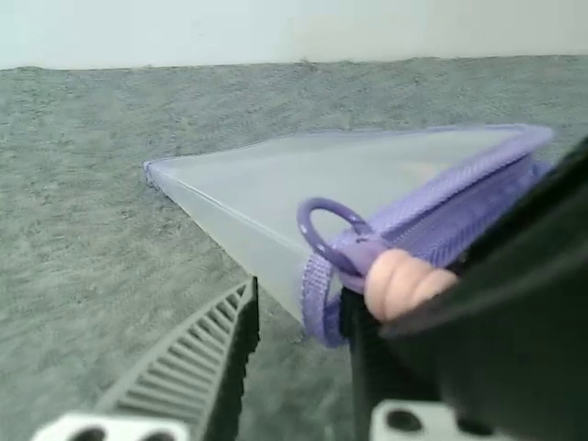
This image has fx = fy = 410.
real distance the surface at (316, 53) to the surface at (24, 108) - 29 cm
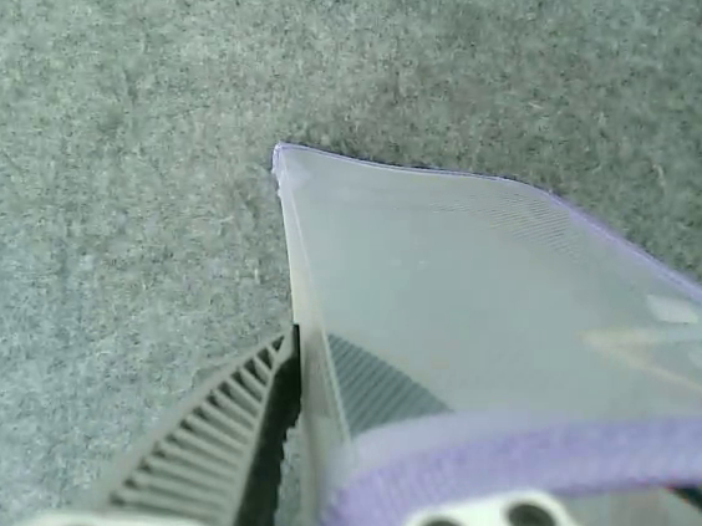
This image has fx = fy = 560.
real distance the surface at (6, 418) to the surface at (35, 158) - 12 cm
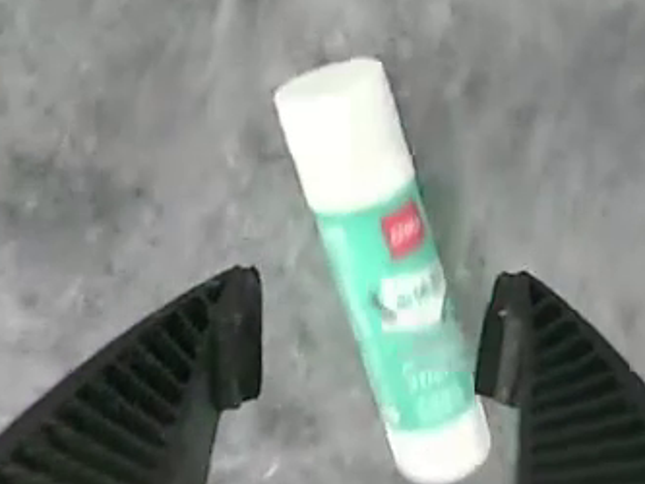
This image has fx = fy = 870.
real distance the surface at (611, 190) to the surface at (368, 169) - 5 cm
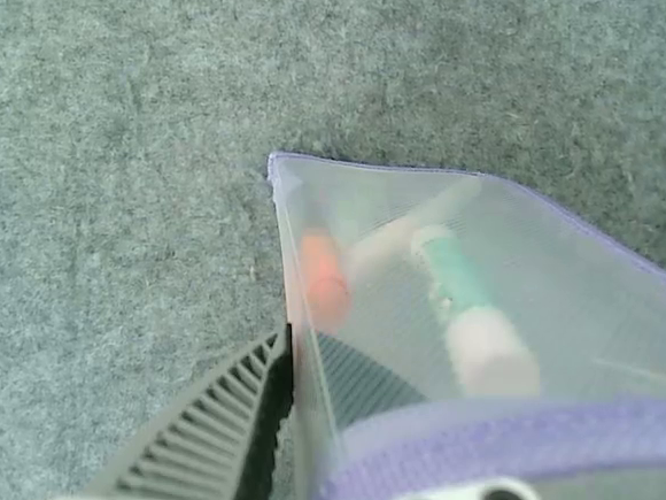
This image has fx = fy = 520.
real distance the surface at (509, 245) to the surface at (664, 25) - 16 cm
